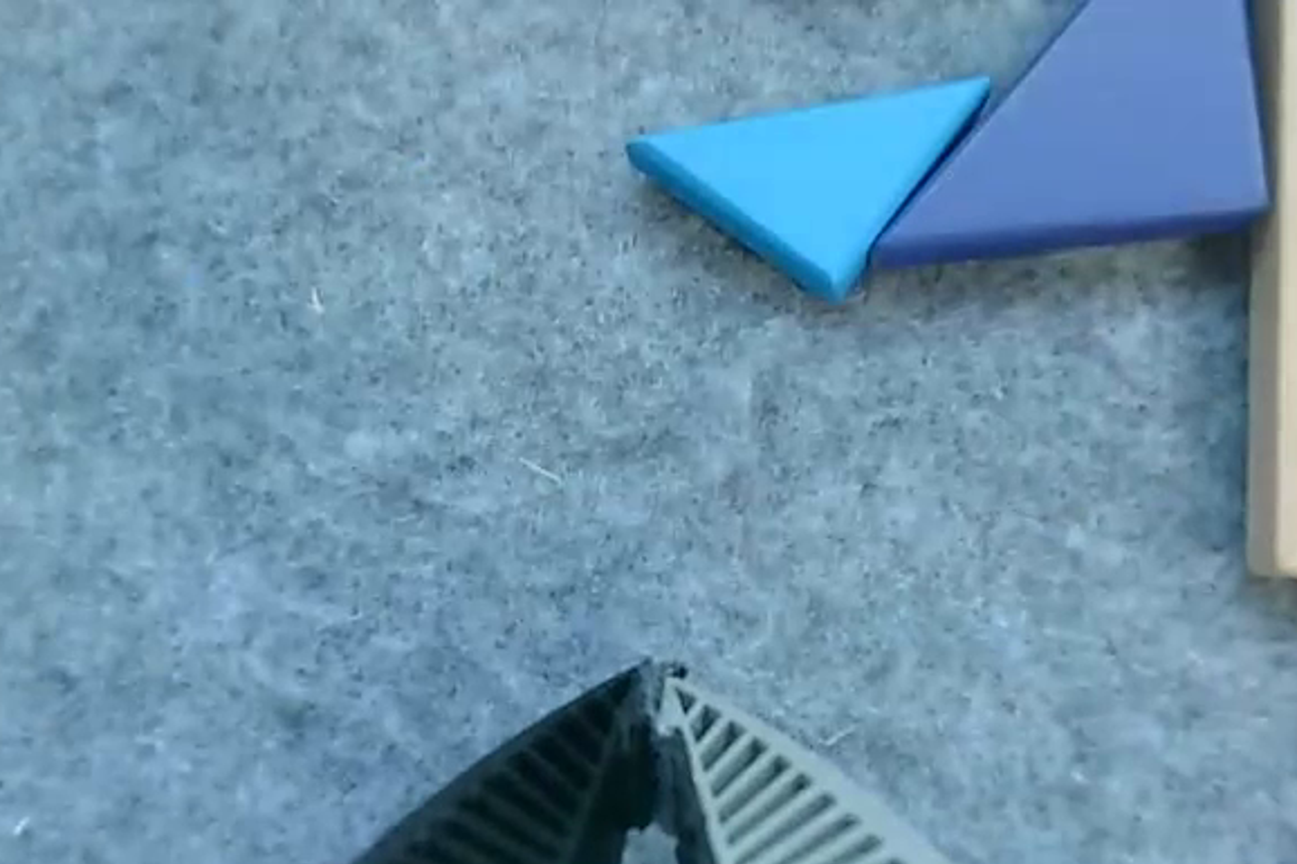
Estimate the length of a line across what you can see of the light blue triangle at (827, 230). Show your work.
Real size: about 2.4 cm
Edge pixels: (806, 108), (839, 298)
Size in pixels = sqrt((839 - 806)^2 + (298 - 108)^2) = 193 px
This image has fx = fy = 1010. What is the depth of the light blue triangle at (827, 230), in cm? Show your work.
Distance = focal length * real size / size in pixels = 1010 * 2.4 / 193 = 12.6 cm
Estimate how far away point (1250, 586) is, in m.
0.125
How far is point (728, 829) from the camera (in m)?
0.096
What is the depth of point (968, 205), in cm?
12.4
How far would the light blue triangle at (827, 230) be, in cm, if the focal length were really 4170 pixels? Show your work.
Distance = focal length * real size / size in pixels = 4170 * 2.4 / 193 = 51.9 cm
